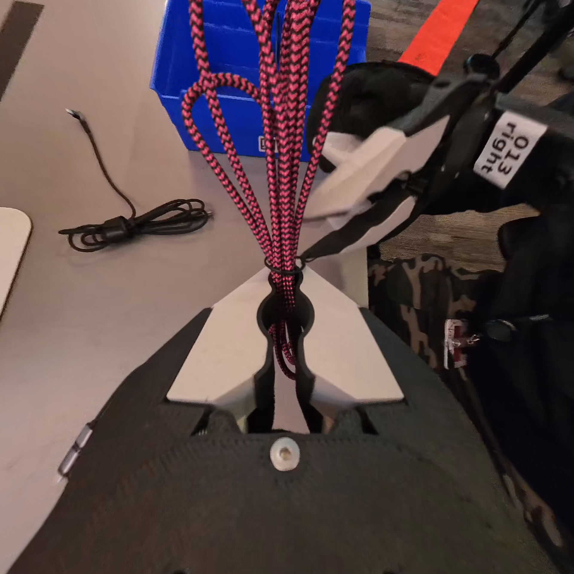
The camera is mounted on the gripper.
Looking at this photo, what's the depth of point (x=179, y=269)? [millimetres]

332

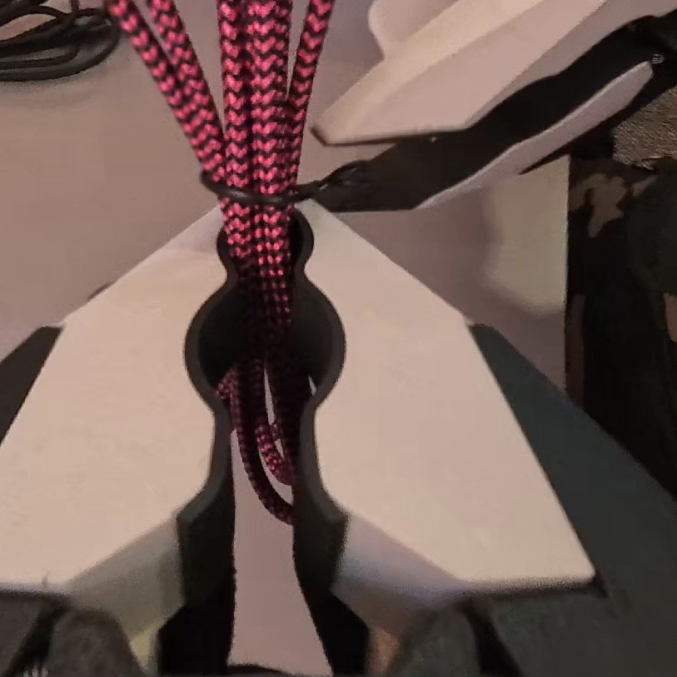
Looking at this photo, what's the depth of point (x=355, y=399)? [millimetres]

85

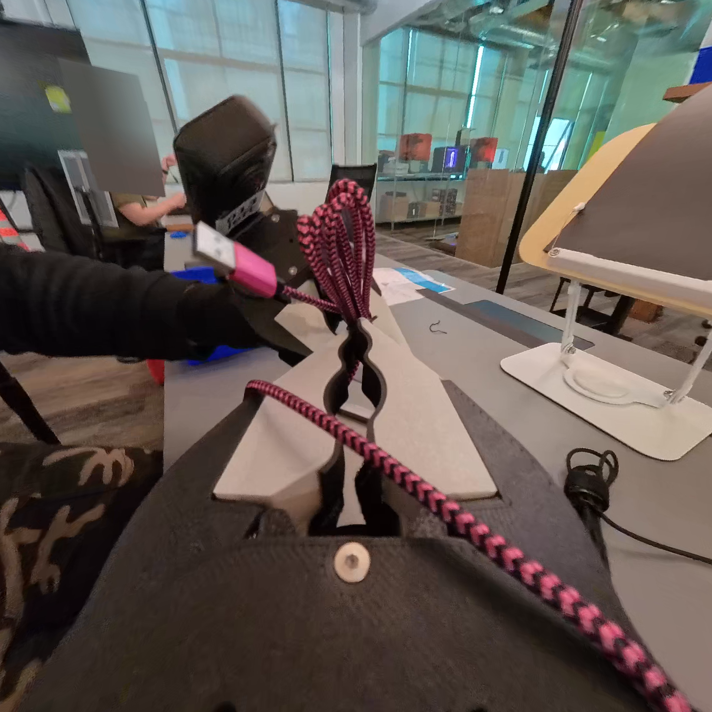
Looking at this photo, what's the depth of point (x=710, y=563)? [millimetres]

239

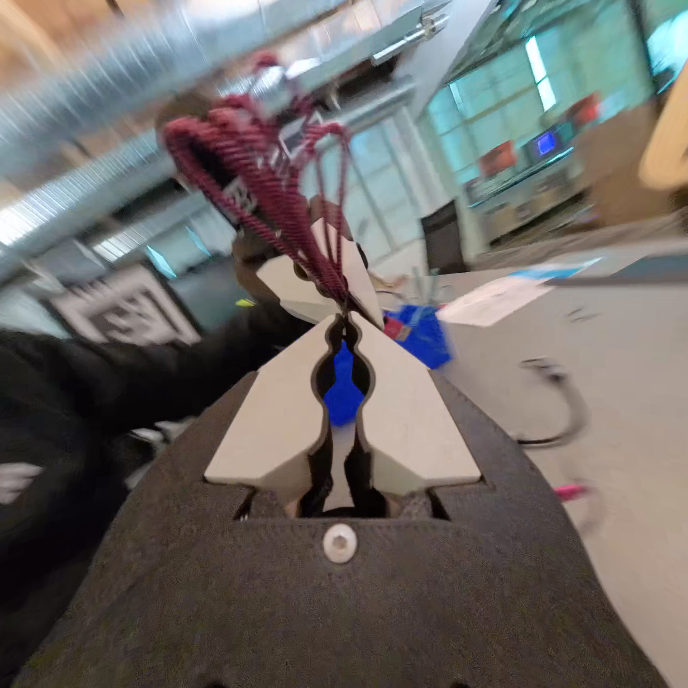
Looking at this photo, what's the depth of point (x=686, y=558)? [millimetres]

167

